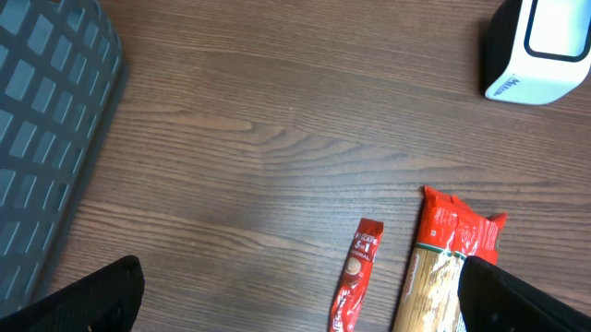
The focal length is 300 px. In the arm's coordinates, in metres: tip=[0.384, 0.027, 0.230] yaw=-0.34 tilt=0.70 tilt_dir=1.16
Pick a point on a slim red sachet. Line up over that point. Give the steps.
Slim red sachet: pixel (345, 309)
Going straight down, the gripper lands at: (281, 251)
Error right in the picture: about 0.067 m
Error up in the picture: about -0.057 m
Picture right, in the arm's axes = (cos(yaw), sin(yaw)) = (cos(-0.34), sin(-0.34)) = (0.943, -0.333)
Picture up, in the arm's axes = (-sin(yaw), cos(yaw)) = (0.333, 0.943)
Move = error right * picture right + error up * picture up = 0.067 * (0.943, -0.333) + (-0.057) * (0.333, 0.943) = (0.044, -0.076) m
New position = tip + move = (0.384, 0.027) + (0.044, -0.076) = (0.428, -0.049) m
Length of the move = sqrt(0.044^2 + (-0.076)^2) = 0.088 m
Already lined up (within 0.02 m)? 0.088 >= 0.02, so no
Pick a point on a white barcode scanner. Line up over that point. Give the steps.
White barcode scanner: pixel (538, 41)
Going straight down, the gripper lands at: (281, 251)
Error right in the picture: about 0.270 m
Error up in the picture: about 0.223 m
Picture right, in the arm's axes = (cos(yaw), sin(yaw)) = (cos(-0.34), sin(-0.34)) = (0.943, -0.333)
Picture up, in the arm's axes = (-sin(yaw), cos(yaw)) = (0.333, 0.943)
Move = error right * picture right + error up * picture up = 0.270 * (0.943, -0.333) + 0.223 * (0.333, 0.943) = (0.329, 0.120) m
New position = tip + move = (0.384, 0.027) + (0.329, 0.120) = (0.713, 0.147) m
Length of the move = sqrt(0.329^2 + 0.120^2) = 0.350 m
Already lined up (within 0.02 m)? 0.350 >= 0.02, so no
